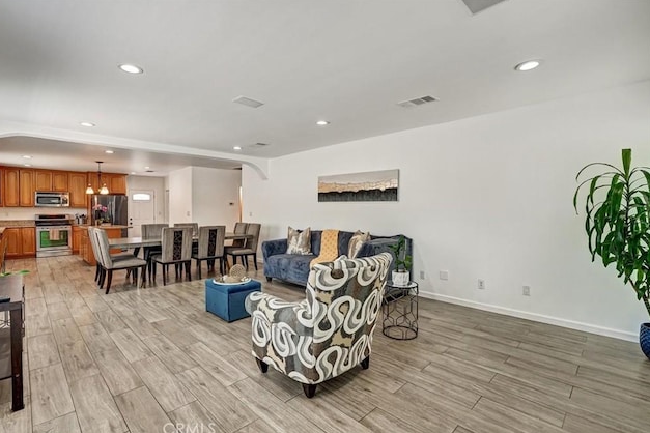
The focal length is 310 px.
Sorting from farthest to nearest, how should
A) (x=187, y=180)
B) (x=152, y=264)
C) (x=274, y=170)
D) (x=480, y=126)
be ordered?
(x=187, y=180)
(x=274, y=170)
(x=152, y=264)
(x=480, y=126)

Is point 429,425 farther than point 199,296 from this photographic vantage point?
No

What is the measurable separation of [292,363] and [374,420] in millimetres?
630

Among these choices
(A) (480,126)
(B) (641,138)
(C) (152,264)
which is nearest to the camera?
(B) (641,138)

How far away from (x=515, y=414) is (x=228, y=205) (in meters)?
8.65

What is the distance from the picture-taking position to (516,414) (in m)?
1.97

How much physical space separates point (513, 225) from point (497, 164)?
786mm

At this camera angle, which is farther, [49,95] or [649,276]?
[49,95]

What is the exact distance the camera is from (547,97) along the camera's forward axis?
3.37 metres

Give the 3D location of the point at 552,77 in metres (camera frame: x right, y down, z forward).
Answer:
(2.09, -1.29, 2.83)

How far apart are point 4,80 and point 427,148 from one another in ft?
15.7

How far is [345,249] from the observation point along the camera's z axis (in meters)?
5.01

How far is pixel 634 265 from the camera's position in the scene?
101 inches

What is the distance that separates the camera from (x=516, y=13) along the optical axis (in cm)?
190

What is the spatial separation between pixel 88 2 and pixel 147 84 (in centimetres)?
121

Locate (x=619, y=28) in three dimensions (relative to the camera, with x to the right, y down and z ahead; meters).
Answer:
(1.99, -1.27, 2.08)

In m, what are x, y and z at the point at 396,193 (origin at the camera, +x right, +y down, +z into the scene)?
(1.13, -0.37, 4.85)

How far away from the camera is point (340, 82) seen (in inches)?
114

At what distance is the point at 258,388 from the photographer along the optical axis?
7.35 ft

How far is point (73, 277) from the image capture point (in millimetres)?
5761

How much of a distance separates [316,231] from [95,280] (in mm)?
4006

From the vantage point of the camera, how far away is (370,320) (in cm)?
235

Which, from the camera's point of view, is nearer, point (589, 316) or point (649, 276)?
point (649, 276)
